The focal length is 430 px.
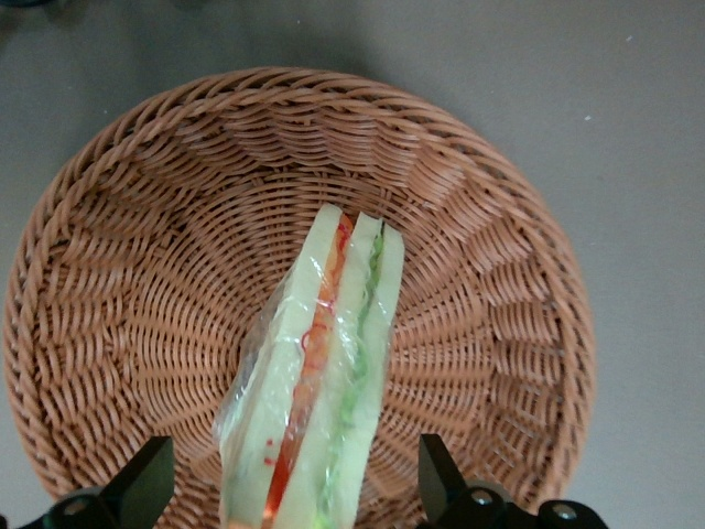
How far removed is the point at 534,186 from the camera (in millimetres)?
235

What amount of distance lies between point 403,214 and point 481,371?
0.101 metres

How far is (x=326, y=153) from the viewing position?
8.65 inches

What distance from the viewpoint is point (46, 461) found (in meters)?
0.224

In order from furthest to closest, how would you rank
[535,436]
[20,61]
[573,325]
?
1. [20,61]
2. [535,436]
3. [573,325]

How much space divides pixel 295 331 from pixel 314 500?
0.061 meters

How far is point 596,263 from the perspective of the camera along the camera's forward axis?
0.241 metres

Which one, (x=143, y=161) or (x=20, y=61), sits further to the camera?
(x=20, y=61)

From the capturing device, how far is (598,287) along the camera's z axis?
0.243 m

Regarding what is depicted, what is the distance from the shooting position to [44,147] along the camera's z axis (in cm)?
24.9

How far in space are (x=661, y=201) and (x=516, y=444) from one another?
155mm

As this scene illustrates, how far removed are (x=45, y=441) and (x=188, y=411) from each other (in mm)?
71

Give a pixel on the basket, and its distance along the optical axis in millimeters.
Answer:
(133, 277), 248 millimeters

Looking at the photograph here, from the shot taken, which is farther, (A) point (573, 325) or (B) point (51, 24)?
(B) point (51, 24)

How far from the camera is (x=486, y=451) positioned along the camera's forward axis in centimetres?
24.1

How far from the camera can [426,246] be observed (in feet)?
0.763

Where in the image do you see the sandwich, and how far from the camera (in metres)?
(314, 386), 0.159 metres

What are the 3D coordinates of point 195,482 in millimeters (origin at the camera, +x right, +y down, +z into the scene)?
(-100, 133, 266)

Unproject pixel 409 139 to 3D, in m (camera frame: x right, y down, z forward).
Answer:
(0.024, -0.058, 0.189)
